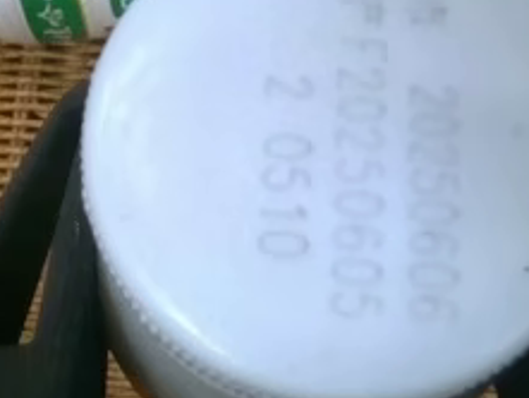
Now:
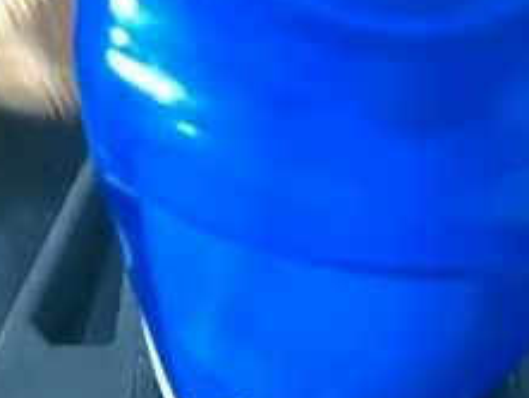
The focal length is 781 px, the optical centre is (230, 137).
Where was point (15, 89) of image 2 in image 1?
out of view
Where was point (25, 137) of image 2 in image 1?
out of view
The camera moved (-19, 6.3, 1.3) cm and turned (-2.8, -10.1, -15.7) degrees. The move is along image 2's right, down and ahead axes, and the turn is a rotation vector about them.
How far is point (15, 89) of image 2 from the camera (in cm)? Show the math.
Same point in image 1: out of view, so can't triangulate
Estimated depth ≈ 26.6 cm
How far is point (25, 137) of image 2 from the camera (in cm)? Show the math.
Same point in image 1: out of view, so can't triangulate
Estimated depth ≈ 27.3 cm
